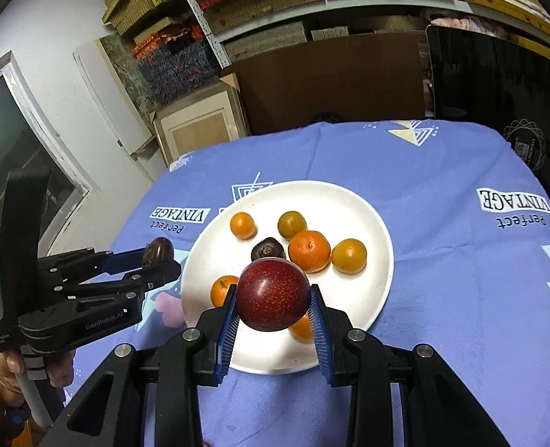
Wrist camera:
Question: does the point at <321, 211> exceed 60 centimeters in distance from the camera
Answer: no

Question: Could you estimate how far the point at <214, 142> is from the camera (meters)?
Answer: Around 1.162 meters.

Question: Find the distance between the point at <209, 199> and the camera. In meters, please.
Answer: About 0.441 meters.

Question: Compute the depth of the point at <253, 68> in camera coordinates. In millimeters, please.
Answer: It's 888 millimeters away.

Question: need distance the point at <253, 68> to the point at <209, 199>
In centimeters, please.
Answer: Around 79.5 centimeters.

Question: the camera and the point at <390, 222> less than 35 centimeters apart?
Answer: yes

